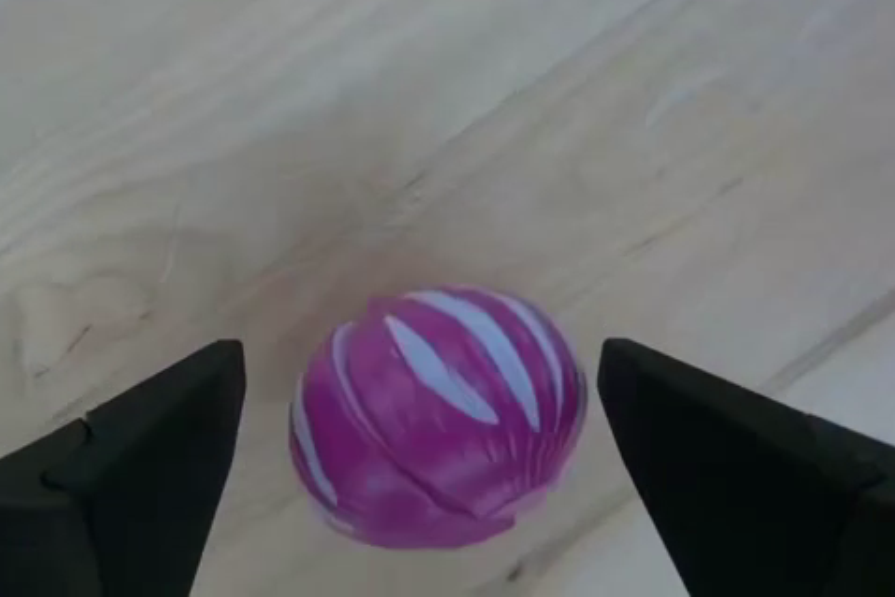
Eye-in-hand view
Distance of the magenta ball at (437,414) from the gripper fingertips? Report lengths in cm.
2.1 centimeters
